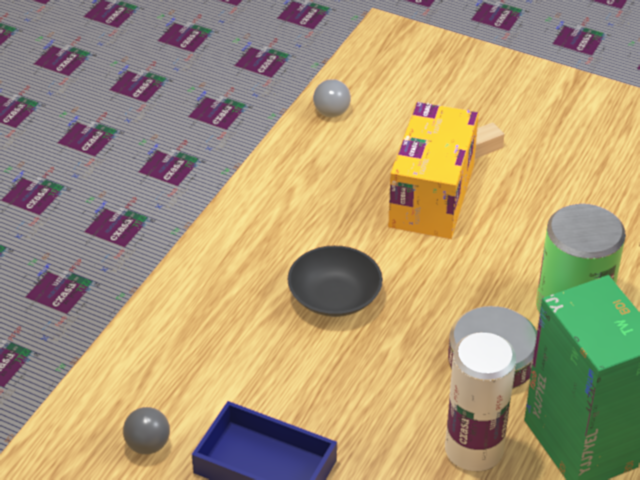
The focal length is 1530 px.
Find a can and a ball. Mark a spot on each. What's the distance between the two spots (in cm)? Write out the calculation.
Can: pixel (479, 401), depth ~ 129.7 cm
Ball: pixel (146, 430), depth ~ 135.4 cm
Gap in the image plane ~ 29.1 cm
Depth gap = 135.4 - 129.7 = 5.7 cm
Distance = sqrt(gap in the image plane**2 + depth gap**2) = sqrt(29.1**2 + 5.7**2) = 29.7 cm
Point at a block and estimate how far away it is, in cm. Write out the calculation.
Location: (488, 140)
Opposite edges: (482, 126), (491, 151)
Size in pixels = sqrt((491 - 482)**2 + (151 - 126)**2) = 27 px
Real size ~ 3.0 cm
Depth = focal length * real size / size in pixels = 1530 * 3.0 / 27 = 170.0 cm
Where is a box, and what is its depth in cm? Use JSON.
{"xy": [587, 381], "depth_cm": 126.3}
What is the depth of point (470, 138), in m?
1.581
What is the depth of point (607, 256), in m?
1.418
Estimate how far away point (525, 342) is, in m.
1.434
